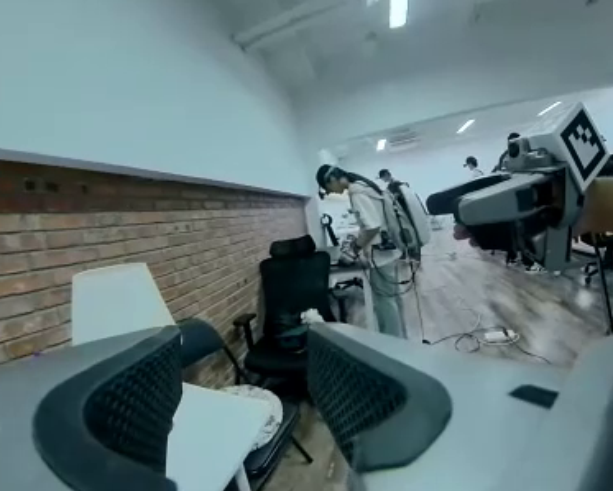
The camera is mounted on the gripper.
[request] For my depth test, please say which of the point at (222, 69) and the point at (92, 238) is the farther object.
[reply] It's the point at (222, 69).
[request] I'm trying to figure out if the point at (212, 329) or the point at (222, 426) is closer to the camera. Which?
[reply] The point at (222, 426) is nearer the lens.
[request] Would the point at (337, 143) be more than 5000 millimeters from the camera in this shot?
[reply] No.
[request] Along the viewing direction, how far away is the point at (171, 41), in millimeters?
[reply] About 841 millimeters.
